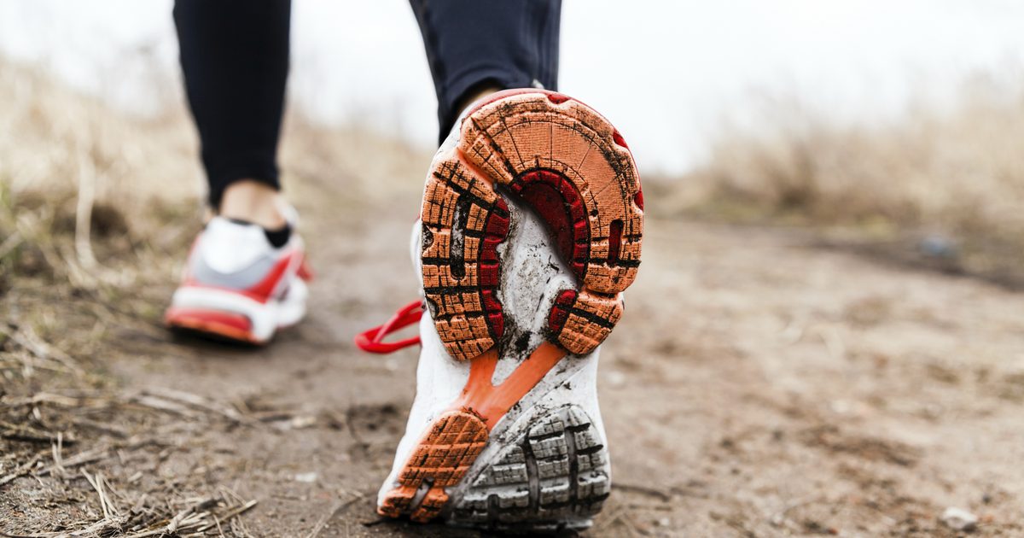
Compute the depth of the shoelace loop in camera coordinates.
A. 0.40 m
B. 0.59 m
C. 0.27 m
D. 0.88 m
A

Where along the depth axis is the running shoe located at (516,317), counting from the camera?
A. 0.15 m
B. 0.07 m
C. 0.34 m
C

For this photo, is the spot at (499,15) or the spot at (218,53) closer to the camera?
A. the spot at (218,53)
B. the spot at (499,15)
B

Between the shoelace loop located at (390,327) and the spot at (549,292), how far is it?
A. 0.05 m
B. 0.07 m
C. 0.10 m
C

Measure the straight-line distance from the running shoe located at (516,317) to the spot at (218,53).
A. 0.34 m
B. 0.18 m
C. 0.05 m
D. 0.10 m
A

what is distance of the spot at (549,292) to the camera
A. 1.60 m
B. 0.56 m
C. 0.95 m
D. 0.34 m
D

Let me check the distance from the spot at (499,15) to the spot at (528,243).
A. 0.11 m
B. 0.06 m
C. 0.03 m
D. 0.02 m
A

